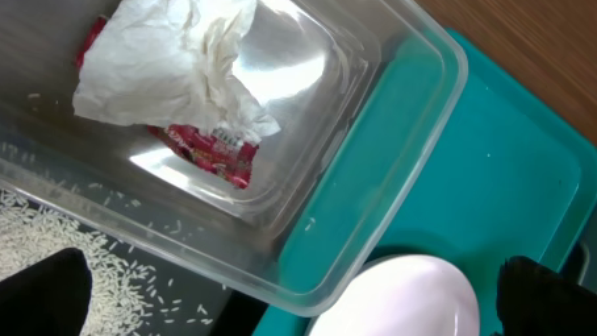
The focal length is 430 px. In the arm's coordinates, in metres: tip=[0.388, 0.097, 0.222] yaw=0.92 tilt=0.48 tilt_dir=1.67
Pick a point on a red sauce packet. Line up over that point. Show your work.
Red sauce packet: pixel (222, 154)
Where the gripper would land: (190, 136)
Gap right in the image ≈ 0.020 m
Gap up in the image ≈ -0.013 m
Image right, in the arm's axes = (cos(yaw), sin(yaw)) = (cos(0.92), sin(0.92)) = (0.606, 0.796)
Image up, in the arm's axes = (-sin(yaw), cos(yaw)) = (-0.796, 0.606)
Move = gap right × image right + gap up × image up = 0.020 × (0.606, 0.796) + (-0.013) × (-0.796, 0.606) = (0.022, 0.008) m
Goal = tip + move = (0.388, 0.097) + (0.022, 0.008) = (0.410, 0.105) m
Length of the move = √(0.022² + 0.008²) = 0.023 m
Lined up to begin with (within 0.02 m)? 0.023 ≥ 0.02, so no
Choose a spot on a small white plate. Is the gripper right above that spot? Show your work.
Small white plate: pixel (404, 312)
Where the gripper would land: (190, 136)
Gap right in the image ≈ 0.198 m
Gap up in the image ≈ -0.185 m
Image right, in the arm's axes = (cos(yaw), sin(yaw)) = (cos(0.92), sin(0.92)) = (0.606, 0.796)
Image up, in the arm's axes = (-sin(yaw), cos(yaw)) = (-0.796, 0.606)
Move = gap right × image right + gap up × image up = 0.198 × (0.606, 0.796) + (-0.185) × (-0.796, 0.606) = (0.267, 0.045) m
Goal = tip + move = (0.388, 0.097) + (0.267, 0.045) = (0.655, 0.142) m
Length of the move = √(0.267² + 0.045²) = 0.271 m
Lined up (within 0.02 m)? 0.271 ≥ 0.02, so no
